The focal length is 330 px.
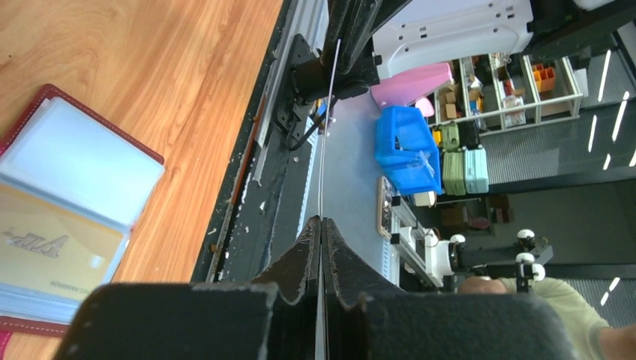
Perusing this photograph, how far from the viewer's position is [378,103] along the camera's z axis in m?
0.89

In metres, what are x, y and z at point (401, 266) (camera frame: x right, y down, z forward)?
(0.212, 0.228, 0.884)

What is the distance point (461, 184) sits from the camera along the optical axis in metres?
4.07

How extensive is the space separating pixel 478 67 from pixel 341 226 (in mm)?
4969

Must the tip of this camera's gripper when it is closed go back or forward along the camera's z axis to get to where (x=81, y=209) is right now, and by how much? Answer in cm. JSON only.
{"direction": "forward", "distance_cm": 8.7}

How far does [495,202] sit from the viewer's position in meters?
4.24

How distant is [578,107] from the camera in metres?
3.92

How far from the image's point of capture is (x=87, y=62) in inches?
10.36

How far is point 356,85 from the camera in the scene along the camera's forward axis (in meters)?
0.46

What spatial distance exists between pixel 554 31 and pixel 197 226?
466 mm

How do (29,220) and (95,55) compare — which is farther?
(95,55)

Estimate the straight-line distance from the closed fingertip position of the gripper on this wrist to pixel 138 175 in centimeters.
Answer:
19.7

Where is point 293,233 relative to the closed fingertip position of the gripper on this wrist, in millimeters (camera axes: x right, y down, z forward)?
(-43, 56, 322)

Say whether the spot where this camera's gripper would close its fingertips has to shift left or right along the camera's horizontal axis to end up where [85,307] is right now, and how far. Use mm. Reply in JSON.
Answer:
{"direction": "left", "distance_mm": 22}

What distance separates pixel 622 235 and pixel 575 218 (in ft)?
1.39

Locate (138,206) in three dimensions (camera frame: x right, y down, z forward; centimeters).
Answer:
(-15.7, 2.0, 27.2)

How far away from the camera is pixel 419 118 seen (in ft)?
2.81

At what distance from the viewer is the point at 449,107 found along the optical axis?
4500 millimetres

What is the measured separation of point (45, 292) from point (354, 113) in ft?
2.10

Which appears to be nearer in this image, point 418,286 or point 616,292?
point 418,286

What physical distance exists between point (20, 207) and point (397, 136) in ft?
2.71

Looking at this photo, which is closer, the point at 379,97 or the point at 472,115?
the point at 379,97

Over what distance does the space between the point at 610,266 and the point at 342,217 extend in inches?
165.62

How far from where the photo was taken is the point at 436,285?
37.26 inches

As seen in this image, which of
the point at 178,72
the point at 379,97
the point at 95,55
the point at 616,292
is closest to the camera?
the point at 95,55

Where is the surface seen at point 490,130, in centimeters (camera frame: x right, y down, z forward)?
(226.4, -71.0, 437.2)

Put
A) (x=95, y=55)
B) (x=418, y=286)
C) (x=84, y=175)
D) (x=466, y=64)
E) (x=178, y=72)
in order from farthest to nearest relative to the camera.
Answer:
(x=466, y=64) → (x=418, y=286) → (x=178, y=72) → (x=95, y=55) → (x=84, y=175)
